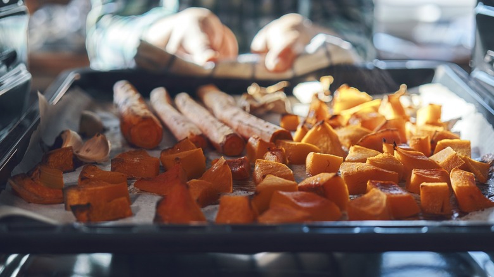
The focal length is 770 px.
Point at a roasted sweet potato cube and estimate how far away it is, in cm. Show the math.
Location: (308, 204)
Opposite edges: (273, 195), (341, 214)
Size in the image = √((341 − 273)² + (214 − 195)²) = 71 px
Real size ≈ 4.7 cm
Distance from the camera = focal length × real size / size in the image = 770 × 4.7 / 71 = 51.0 cm
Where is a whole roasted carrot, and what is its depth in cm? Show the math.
Location: (239, 116)
Opposite edges: (197, 91), (291, 139)
Size in the image = √((291 − 197)² + (139 − 91)²) = 106 px
Real size ≈ 9.7 cm
Distance from the camera = focal length × real size / size in the image = 770 × 9.7 / 106 = 70.5 cm
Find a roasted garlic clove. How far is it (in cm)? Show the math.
Location: (95, 150)
Opposite edges: (78, 157), (109, 143)
Size in the image = √((109 − 78)² + (157 − 143)²) = 34 px
Real size ≈ 2.9 cm
Distance from the camera = focal length × real size / size in the image = 770 × 2.9 / 34 = 65.7 cm
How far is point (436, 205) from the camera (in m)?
0.541
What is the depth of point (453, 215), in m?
0.544
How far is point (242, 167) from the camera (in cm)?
59.5
